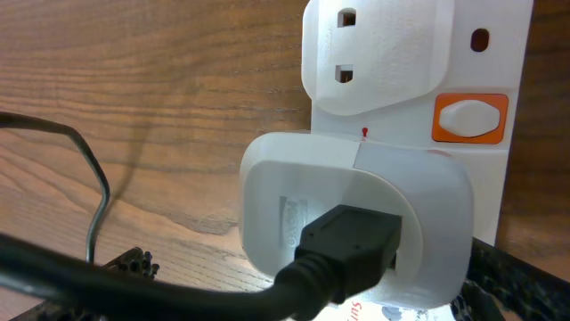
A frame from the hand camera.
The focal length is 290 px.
Input: How far into the scene is the white adapter at pixel <381, 189>, counting from the camera?
Output: 0.069 m.
Input: Please tell me whether the point at <292, 60> or the point at <167, 105> is farther from the camera.
Output: The point at <167, 105>.
Input: Can you tell how far the point at <431, 146> is from the camera?
Output: 0.094 m.
Input: How far is the point at <440, 190> from me, looking through this camera?
Output: 0.069 m.
